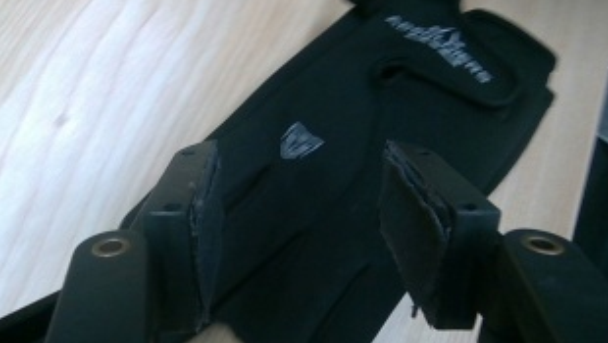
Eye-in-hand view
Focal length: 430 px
Need the farther of the spot at pixel x=403, y=157 and the spot at pixel x=330, y=55 from the camera. Tell me briefly. Answer: I'd go with the spot at pixel x=330, y=55.
What depth does the camera see the glove @ x=369, y=126 at? Tell me briefly. Answer: The camera is 174 millimetres from the glove @ x=369, y=126.
What is the distance between the camera and the spot at pixel x=171, y=198? Tell me briefly. Answer: 81 millimetres from the camera.
At what distance from the camera does the spot at pixel x=263, y=97 appear? Tell me briefly. Answer: Roughly 173 millimetres.
In the actual world, the glove @ x=369, y=126 is how far from the spot at pixel x=314, y=216? Tell me briefly. Answer: 43 millimetres or so.
What's the depth to the spot at pixel x=393, y=316? Tell me briefly. Answer: About 182 millimetres.
